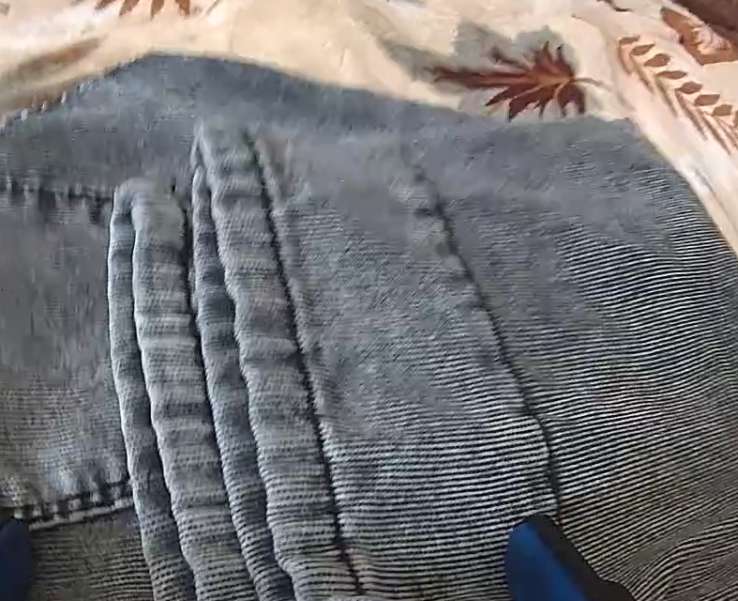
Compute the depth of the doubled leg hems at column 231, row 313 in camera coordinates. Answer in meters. 0.130
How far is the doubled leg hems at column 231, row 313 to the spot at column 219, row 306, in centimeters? 0.3
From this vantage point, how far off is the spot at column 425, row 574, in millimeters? 105
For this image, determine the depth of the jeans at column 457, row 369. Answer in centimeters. 13.5
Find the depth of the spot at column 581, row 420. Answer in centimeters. 13.6
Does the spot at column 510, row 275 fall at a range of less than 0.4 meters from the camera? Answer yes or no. Yes
